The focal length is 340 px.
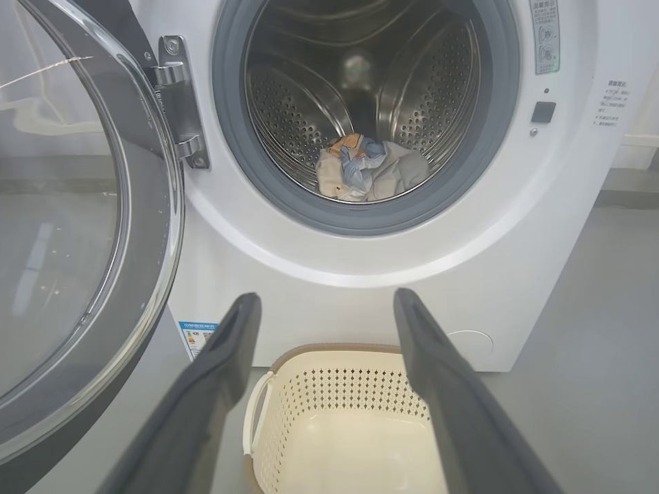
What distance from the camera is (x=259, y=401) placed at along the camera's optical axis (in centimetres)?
45.1

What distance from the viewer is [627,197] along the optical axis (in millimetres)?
1171

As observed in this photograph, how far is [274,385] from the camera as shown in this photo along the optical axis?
1.528ft

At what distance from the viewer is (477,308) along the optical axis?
491mm

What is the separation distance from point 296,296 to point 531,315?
0.35 meters

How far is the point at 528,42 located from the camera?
12.19 inches

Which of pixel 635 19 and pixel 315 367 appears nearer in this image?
pixel 635 19

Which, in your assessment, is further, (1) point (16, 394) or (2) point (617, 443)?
(2) point (617, 443)

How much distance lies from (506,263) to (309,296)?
275 mm

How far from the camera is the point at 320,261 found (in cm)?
48.3

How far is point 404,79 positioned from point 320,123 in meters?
0.18

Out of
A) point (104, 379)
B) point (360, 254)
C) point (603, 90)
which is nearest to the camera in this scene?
point (104, 379)

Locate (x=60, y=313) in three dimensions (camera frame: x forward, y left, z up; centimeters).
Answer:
(26.1, 20.8, -5.2)

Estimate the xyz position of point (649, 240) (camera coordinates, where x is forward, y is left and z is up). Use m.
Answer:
(0.956, -0.958, 0.019)

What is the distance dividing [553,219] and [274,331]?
0.43 m

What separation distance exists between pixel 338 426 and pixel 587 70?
561mm

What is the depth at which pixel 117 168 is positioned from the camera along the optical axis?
10.71 inches

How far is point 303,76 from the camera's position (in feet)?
2.05

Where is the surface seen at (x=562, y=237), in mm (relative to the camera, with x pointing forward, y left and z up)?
(416, -296, 12)

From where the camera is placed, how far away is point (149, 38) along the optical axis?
1.047 ft

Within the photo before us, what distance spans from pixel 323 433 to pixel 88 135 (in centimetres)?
49.6

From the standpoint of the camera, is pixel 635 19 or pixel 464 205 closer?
pixel 635 19

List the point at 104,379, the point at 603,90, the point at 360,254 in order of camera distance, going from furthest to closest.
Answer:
the point at 360,254 > the point at 603,90 > the point at 104,379
